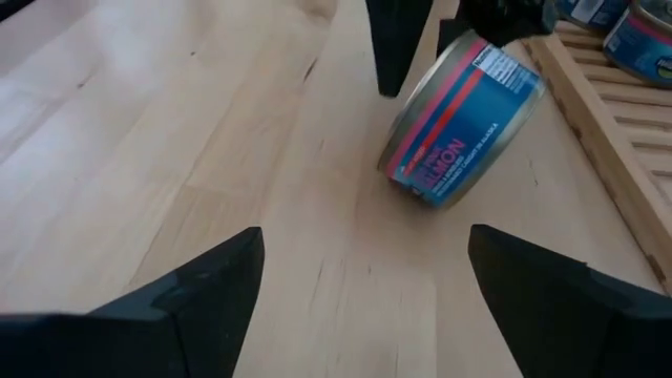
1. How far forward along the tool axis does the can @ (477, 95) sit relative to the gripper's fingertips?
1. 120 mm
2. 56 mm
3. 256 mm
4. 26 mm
2.
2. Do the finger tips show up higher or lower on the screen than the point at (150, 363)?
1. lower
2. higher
2.
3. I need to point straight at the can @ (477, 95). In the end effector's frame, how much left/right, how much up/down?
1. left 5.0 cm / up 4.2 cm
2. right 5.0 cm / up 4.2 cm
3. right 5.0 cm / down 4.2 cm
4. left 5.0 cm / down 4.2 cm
2.
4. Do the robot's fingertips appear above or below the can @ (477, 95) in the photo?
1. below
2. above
1.
